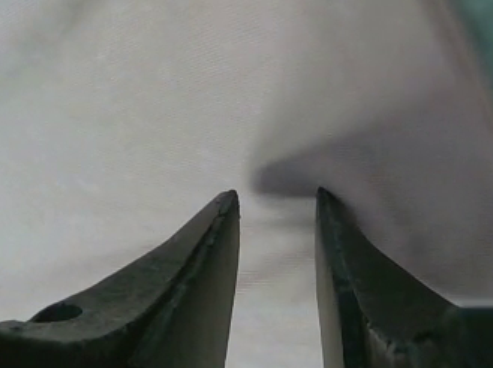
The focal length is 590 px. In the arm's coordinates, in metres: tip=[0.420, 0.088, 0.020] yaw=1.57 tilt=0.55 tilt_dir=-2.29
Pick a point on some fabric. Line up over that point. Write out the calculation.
Fabric: at (180, 2)
Where the gripper would land: (283, 197)
Gap right in the picture ≈ -0.026 m
Gap up in the picture ≈ 0.049 m
Picture right, in the arm's axes = (cos(yaw), sin(yaw)) = (cos(1.57), sin(1.57)) = (0.001, 1.000)
Picture up, in the arm's axes = (-sin(yaw), cos(yaw)) = (-1.000, 0.001)
Move = gap right * picture right + gap up * picture up = -0.026 * (0.001, 1.000) + 0.049 * (-1.000, 0.001) = (-0.049, -0.026) m
Goal = tip + move = (0.420, 0.088) + (-0.049, -0.026) = (0.371, 0.062) m
Length of the move = sqrt((-0.049)^2 + (-0.026)^2) = 0.055 m
Lined up before moving (within 0.02 m)? 0.055 >= 0.02, so no
